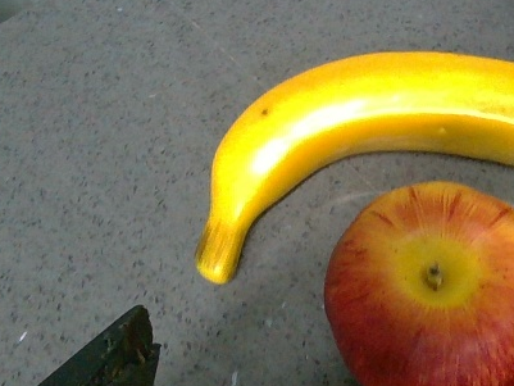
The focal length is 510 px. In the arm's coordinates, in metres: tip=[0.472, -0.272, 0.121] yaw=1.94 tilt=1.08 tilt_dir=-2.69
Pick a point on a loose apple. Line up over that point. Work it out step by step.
Loose apple: pixel (440, 299)
Where the gripper would land: (362, 364)
Gap right in the picture ≈ 0.021 m
Gap up in the picture ≈ 0.016 m
Picture right, in the arm's axes = (cos(yaw), sin(yaw)) = (cos(1.94), sin(1.94)) = (-0.361, 0.933)
Picture up, in the arm's axes = (-sin(yaw), cos(yaw)) = (-0.933, -0.361)
Move = gap right · picture right + gap up · picture up = 0.021 · (-0.361, 0.933) + 0.016 · (-0.933, -0.361) = (-0.023, 0.014) m
New position = tip + move = (0.472, -0.272) + (-0.023, 0.014) = (0.449, -0.258) m
Distance to move = √((-0.023)² + 0.014²) = 0.027 m
Lined up to begin with (within 0.02 m)? 0.027 ≥ 0.02, so no
